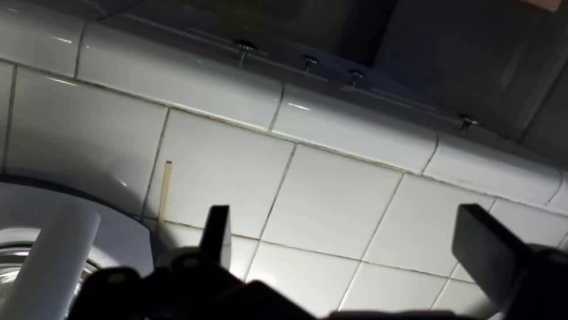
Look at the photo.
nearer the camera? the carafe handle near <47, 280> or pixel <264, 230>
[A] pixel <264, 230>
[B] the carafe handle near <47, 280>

B

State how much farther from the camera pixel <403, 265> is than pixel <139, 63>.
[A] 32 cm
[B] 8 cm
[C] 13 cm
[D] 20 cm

C

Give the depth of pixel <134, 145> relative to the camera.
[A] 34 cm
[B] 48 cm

A

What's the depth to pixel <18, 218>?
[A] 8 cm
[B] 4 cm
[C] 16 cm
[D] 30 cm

D

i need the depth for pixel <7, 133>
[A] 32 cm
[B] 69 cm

A

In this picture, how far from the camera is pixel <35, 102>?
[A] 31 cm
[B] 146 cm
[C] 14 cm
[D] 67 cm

A

